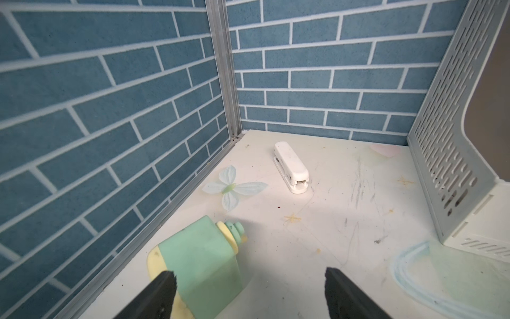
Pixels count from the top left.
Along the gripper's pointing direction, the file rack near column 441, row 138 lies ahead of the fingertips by 18.4cm.
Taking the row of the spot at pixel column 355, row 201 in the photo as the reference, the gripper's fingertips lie below it.
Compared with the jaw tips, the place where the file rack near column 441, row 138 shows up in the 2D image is higher.
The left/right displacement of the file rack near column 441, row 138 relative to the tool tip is 27.5cm right.
